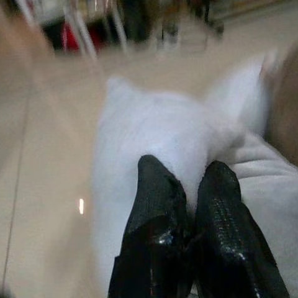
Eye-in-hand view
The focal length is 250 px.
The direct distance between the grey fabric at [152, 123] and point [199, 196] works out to 48 millimeters.
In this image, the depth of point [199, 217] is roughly 68 millimeters.
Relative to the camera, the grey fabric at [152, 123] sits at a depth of 112 millimeters.
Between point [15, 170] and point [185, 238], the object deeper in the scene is point [15, 170].
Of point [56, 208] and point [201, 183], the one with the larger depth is point [56, 208].
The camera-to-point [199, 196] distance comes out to 73 millimeters.
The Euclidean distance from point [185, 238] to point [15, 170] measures 1093 millimeters.
